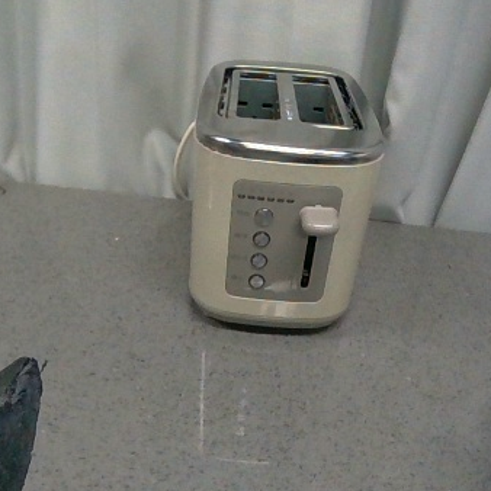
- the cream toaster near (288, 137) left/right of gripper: right
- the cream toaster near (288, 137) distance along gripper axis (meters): 0.353
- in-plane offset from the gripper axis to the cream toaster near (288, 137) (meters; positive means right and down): [0.041, 0.064]
